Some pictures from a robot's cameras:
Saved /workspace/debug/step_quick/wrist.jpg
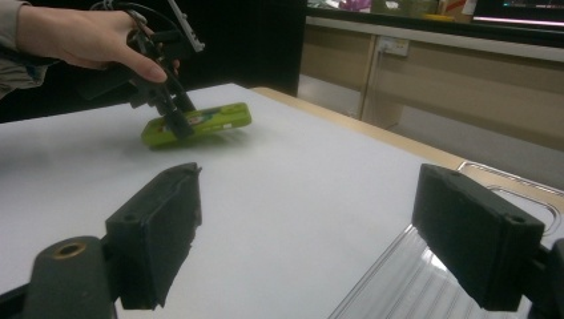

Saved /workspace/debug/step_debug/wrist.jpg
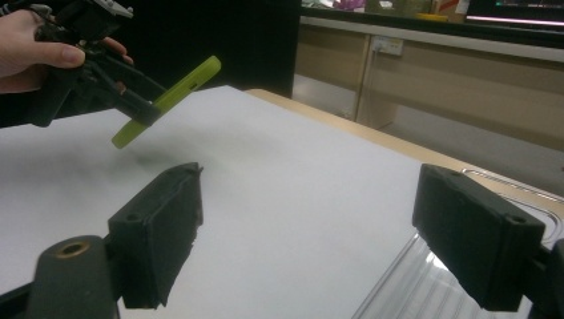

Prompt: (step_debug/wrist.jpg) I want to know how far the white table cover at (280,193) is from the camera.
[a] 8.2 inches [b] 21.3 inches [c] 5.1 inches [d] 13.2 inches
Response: d

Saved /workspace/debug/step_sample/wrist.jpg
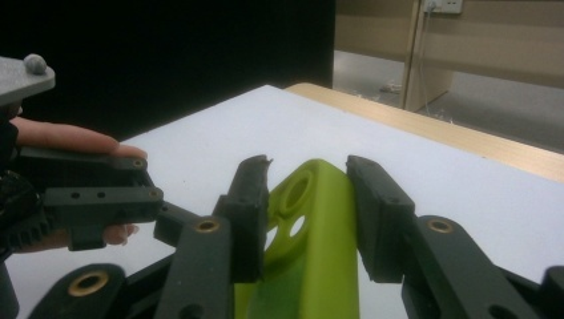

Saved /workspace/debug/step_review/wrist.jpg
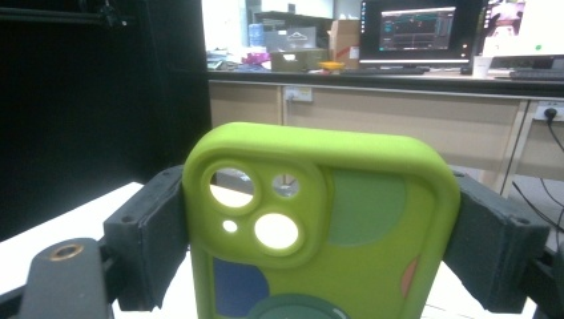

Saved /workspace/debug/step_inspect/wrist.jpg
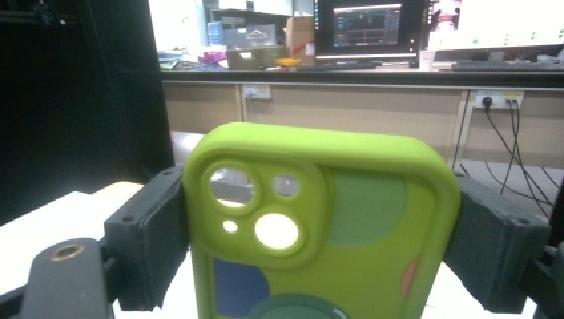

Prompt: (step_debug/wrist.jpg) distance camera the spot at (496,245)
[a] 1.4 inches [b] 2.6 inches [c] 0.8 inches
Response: b

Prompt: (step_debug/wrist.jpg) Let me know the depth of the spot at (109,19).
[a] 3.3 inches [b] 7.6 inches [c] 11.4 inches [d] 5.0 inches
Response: c

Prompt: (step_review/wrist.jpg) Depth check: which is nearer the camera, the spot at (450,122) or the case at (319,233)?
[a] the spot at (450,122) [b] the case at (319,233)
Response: b

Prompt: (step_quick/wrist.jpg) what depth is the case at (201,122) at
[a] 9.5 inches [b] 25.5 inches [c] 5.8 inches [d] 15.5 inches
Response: d

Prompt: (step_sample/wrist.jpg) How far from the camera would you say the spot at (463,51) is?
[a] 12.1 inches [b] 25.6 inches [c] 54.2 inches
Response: c

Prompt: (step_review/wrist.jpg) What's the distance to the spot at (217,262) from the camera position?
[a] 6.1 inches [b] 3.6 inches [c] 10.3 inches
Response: b

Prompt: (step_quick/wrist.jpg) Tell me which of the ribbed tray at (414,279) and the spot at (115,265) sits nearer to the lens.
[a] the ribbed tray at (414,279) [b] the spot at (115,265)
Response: b

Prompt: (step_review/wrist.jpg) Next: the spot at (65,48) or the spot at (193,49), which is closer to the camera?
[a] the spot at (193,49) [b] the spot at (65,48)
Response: b

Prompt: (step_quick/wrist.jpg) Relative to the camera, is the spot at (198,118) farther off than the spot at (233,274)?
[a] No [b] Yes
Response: b

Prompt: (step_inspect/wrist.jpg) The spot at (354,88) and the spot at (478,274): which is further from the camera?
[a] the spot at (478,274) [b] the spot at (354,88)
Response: b

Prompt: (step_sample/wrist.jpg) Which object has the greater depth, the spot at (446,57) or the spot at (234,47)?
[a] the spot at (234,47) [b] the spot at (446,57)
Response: b

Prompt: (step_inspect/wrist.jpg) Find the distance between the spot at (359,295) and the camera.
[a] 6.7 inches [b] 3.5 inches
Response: b

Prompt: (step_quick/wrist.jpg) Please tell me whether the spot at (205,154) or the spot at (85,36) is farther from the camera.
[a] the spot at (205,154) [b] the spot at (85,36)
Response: a

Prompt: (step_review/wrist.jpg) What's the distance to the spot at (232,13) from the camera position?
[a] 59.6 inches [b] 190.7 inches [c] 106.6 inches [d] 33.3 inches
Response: c

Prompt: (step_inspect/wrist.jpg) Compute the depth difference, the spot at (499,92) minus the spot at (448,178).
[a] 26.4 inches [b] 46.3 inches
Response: b

